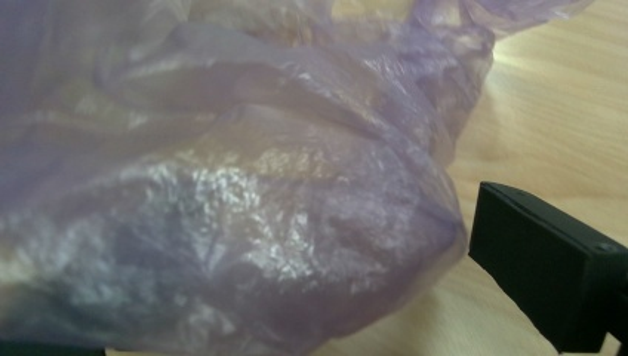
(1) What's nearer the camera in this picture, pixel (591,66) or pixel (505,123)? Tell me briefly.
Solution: Closer: pixel (505,123)
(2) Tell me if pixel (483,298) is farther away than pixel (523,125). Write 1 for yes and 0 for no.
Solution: 0
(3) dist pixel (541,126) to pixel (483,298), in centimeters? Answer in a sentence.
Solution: My estimate is 12 cm.
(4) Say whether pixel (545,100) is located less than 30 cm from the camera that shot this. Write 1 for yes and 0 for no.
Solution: 1
